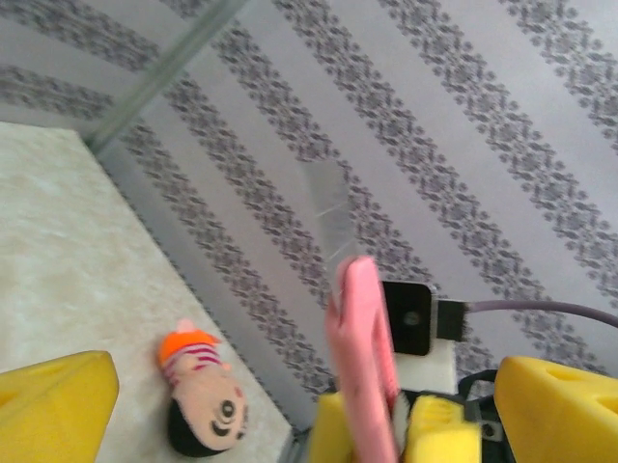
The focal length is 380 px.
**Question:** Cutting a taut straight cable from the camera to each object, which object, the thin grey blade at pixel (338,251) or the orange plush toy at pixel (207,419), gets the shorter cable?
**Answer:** the thin grey blade

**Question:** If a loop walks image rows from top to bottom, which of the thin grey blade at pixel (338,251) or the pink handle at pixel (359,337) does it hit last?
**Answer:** the pink handle

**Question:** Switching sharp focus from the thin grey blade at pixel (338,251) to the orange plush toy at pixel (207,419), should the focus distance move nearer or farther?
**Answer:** farther

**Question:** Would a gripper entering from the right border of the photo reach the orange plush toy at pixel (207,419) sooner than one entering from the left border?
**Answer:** no

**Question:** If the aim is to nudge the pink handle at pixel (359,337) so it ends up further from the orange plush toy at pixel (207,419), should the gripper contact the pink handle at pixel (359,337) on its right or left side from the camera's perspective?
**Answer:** left

